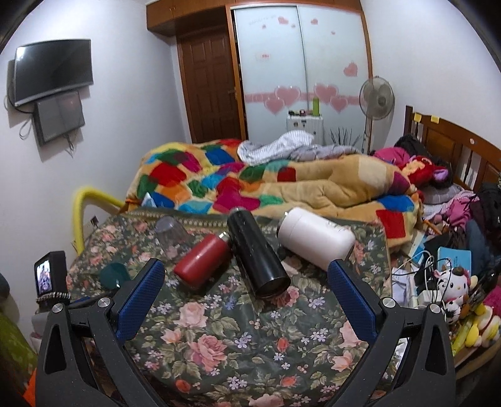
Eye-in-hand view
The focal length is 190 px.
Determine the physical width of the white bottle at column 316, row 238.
0.081 metres.
